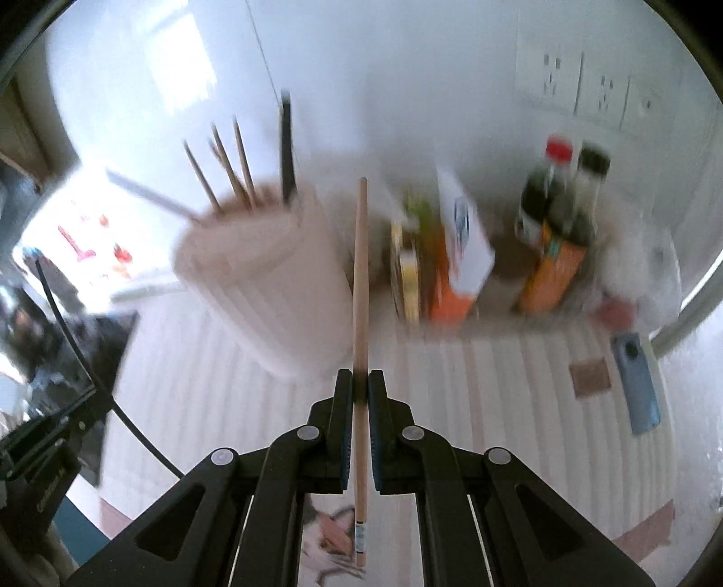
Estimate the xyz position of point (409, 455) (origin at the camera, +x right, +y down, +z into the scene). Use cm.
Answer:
(1.4, 4.4, 7.3)

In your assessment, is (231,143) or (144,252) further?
(144,252)

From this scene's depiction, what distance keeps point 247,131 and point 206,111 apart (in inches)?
2.21

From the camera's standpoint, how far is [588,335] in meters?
0.29

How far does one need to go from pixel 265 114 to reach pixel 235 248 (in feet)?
0.53

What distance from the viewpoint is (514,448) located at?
244mm

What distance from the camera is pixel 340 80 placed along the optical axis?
19.7cm

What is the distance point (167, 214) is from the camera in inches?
12.69

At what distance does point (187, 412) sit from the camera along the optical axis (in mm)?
325

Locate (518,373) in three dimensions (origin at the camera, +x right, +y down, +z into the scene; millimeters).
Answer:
(189, 80, 290)

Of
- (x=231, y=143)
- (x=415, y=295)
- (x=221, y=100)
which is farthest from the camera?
(x=415, y=295)

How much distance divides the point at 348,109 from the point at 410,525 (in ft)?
1.40

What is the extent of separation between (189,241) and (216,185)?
0.14 meters

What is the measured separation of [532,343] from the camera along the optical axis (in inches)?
12.02

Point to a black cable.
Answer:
[144, 440]

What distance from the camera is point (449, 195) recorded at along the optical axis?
0.27 meters

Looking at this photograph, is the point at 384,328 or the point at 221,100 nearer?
the point at 221,100

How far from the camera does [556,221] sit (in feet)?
0.79
